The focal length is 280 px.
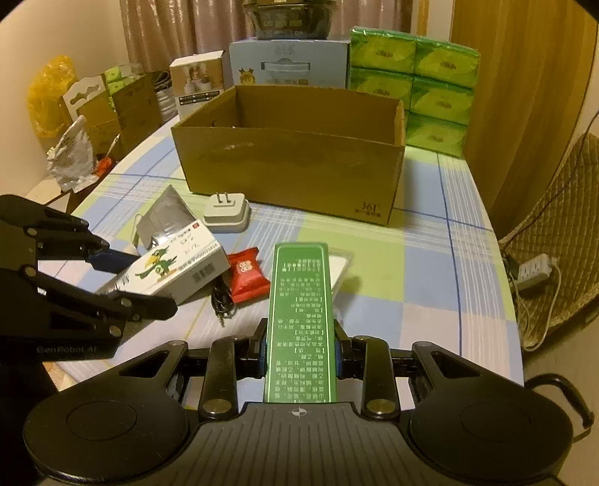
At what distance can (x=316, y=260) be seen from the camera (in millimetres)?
135

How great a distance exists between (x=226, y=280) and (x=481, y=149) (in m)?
0.841

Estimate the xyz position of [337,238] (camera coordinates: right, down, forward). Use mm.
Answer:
(54, -29, 382)

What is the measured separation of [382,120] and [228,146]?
0.958 feet

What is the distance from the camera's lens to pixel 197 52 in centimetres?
130.4

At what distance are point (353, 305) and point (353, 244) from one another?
0.097 m

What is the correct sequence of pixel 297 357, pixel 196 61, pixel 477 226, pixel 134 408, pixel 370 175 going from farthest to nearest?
1. pixel 196 61
2. pixel 477 226
3. pixel 370 175
4. pixel 297 357
5. pixel 134 408

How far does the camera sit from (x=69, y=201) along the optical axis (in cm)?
76.3

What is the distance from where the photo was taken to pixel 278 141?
335 millimetres

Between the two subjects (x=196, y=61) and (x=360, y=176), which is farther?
(x=196, y=61)

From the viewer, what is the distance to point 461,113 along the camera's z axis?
45.1 centimetres

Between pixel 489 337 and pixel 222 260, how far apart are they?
305 mm

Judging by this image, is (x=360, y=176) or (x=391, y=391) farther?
(x=360, y=176)

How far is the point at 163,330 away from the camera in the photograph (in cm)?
28.8

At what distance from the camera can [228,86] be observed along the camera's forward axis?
0.638 metres

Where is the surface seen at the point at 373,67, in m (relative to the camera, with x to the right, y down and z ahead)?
(0.152, -0.388, 0.457)

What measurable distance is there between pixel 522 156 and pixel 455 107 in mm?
455

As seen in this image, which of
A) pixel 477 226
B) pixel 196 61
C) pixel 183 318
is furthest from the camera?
pixel 196 61

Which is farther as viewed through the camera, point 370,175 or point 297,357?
point 370,175

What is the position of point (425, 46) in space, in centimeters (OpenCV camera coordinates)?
(24.5, -41.2, 38.3)

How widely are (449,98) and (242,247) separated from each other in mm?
496

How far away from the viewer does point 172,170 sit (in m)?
0.517

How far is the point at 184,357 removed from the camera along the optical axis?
8.4 cm
